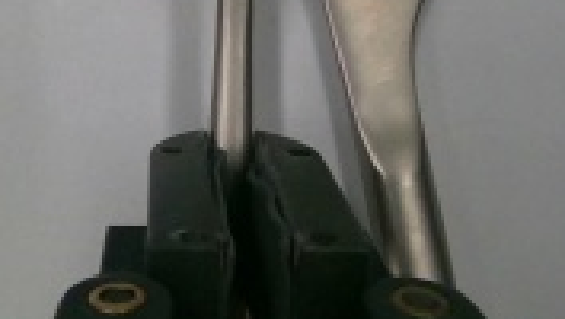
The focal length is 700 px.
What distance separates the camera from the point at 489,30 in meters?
0.13

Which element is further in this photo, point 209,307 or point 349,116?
point 349,116

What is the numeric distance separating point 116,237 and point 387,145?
5.6 centimetres

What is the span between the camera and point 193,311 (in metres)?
0.07

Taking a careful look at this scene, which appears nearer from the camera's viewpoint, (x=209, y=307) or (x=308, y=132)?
(x=209, y=307)

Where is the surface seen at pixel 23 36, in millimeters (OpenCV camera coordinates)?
(-45, -22, 115)

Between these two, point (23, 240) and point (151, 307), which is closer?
point (151, 307)

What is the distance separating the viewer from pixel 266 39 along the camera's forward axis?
122mm

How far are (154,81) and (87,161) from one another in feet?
0.06

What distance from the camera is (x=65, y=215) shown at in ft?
0.37

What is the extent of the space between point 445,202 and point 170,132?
50 millimetres

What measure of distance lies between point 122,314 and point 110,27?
67 mm

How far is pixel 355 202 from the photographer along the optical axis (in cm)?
12.4

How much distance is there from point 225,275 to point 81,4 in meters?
0.07

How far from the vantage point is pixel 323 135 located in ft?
0.40

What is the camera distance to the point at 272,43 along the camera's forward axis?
122 mm

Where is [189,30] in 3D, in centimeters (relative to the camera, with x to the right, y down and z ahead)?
(-1.6, -2.3, 12.0)

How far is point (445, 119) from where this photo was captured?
12.8cm

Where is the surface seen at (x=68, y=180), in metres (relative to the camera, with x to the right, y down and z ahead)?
(-0.037, 0.004, 0.115)

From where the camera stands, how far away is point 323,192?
0.09m

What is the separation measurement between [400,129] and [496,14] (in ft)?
0.09
